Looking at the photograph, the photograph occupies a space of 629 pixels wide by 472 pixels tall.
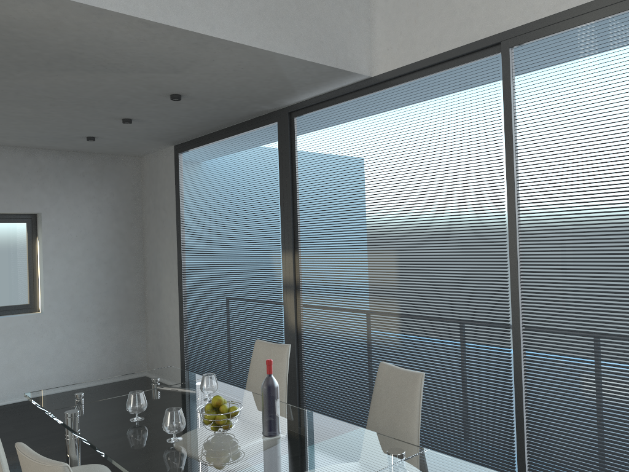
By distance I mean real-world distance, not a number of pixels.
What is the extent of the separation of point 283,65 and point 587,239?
2.05m

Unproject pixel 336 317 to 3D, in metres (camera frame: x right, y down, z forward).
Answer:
(0.17, 0.61, 4.09)

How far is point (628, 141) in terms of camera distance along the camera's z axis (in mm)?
2552

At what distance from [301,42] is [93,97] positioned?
1.71m

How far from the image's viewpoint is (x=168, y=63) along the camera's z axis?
3362 millimetres

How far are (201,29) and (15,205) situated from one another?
395cm

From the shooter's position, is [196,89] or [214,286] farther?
[214,286]

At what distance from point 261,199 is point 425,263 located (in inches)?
73.7

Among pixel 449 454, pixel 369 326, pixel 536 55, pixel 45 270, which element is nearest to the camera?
pixel 536 55

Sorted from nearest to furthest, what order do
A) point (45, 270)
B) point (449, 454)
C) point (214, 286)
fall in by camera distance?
point (449, 454)
point (214, 286)
point (45, 270)

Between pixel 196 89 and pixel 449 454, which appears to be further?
pixel 196 89

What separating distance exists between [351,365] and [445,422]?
84 cm

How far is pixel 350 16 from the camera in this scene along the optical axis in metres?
3.65

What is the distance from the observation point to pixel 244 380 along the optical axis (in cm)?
504

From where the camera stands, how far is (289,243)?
4503 millimetres

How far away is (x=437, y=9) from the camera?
336 cm

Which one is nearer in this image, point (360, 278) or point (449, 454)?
point (449, 454)

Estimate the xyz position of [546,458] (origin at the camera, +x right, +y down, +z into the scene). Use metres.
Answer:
(1.22, 1.17, 2.87)

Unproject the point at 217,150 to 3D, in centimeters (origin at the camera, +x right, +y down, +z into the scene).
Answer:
(-96, -85, 538)

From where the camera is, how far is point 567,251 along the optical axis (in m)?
2.77

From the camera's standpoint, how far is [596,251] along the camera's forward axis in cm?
266

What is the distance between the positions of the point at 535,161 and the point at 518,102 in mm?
343

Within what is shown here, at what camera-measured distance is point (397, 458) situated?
206 centimetres
